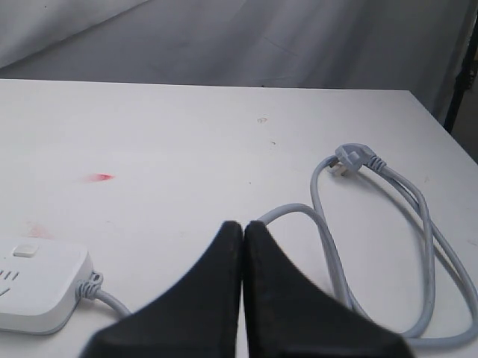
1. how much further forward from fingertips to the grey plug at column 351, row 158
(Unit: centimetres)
30.4 cm
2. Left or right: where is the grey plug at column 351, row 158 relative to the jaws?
Right
